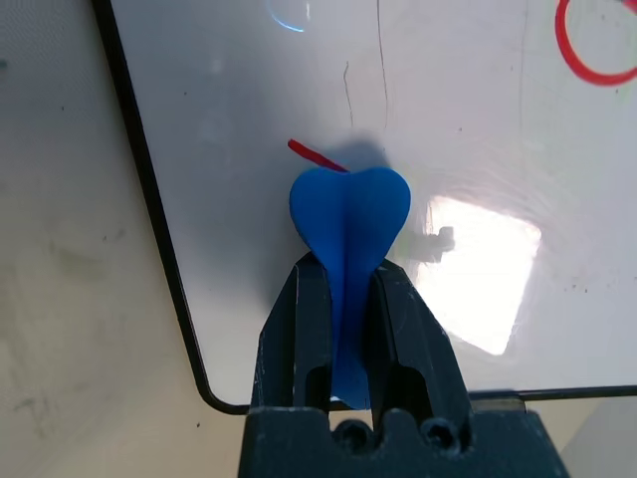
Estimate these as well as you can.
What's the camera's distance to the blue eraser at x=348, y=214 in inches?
The depth is 4.2 inches.
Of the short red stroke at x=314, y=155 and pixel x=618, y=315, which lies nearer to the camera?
That's the short red stroke at x=314, y=155.
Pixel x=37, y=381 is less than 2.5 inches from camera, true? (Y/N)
N.
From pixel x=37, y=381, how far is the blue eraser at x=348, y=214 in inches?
It comes to 4.3 inches.
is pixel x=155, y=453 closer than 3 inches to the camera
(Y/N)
N.
